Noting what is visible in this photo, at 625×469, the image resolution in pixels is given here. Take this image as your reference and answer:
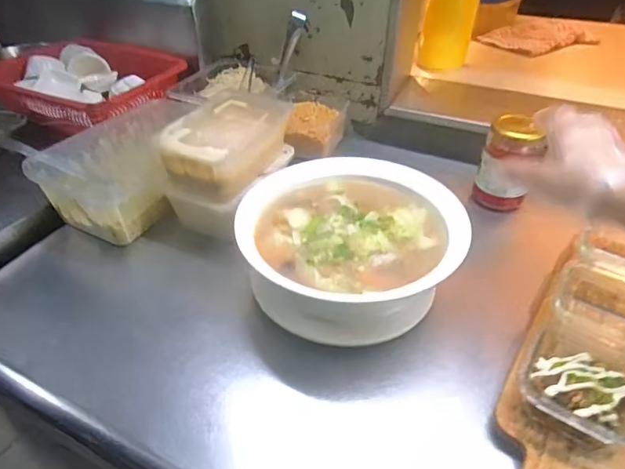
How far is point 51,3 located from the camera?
35.46 inches

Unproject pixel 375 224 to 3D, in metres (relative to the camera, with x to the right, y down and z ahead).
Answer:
(0.067, -0.011, 0.513)

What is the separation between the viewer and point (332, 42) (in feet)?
2.389

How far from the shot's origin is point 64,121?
73.5 cm

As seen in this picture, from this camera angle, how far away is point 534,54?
0.976 meters

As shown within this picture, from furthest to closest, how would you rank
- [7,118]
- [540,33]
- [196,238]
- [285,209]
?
[540,33]
[7,118]
[196,238]
[285,209]

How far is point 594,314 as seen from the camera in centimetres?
49.4

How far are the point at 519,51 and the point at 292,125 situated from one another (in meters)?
0.554

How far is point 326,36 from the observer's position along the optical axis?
28.45 inches

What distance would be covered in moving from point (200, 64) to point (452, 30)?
1.536 ft

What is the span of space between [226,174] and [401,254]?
21.1cm

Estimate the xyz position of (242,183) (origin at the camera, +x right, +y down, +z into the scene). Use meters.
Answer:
(-0.083, -0.060, 0.553)

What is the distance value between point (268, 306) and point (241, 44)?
1.658ft

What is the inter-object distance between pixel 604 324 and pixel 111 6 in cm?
98.4

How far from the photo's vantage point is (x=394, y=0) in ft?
2.173

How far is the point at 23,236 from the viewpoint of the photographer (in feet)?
1.956

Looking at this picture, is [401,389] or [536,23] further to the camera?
[536,23]

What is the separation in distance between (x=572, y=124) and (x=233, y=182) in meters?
0.340

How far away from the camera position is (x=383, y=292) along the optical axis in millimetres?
429

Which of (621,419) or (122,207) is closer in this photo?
(621,419)

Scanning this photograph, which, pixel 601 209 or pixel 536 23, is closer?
pixel 601 209

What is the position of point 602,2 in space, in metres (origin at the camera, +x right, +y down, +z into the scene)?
(1.174, -0.942, 1.991)

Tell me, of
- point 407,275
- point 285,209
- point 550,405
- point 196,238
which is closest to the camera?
point 550,405
